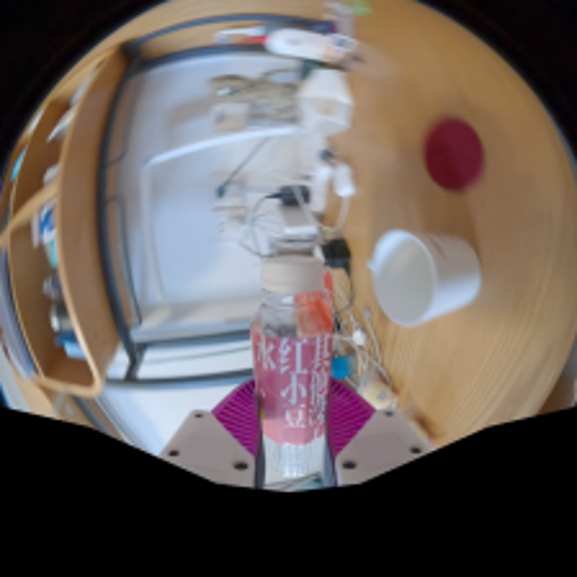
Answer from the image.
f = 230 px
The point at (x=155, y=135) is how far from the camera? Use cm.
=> 38.3 centimetres.
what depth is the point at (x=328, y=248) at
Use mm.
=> 386 millimetres.
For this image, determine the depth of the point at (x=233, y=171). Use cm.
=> 47.4 centimetres.
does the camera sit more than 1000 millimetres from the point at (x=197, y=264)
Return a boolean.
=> False
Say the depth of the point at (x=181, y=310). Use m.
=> 0.551 metres.
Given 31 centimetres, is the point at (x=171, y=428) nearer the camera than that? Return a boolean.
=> False
